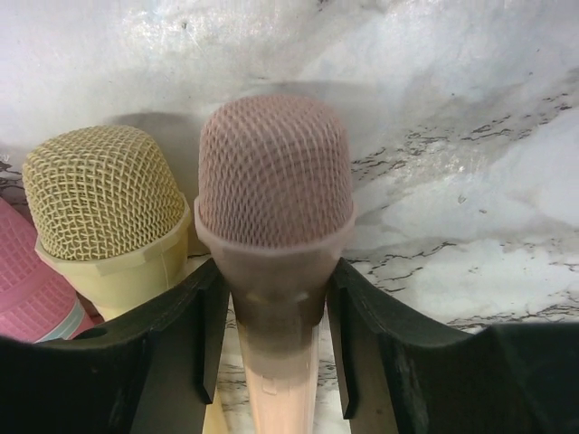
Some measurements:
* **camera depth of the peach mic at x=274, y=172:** 0.095 metres
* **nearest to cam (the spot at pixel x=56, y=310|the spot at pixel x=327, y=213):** the spot at pixel x=327, y=213
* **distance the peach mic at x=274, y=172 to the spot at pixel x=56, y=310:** 0.123 metres
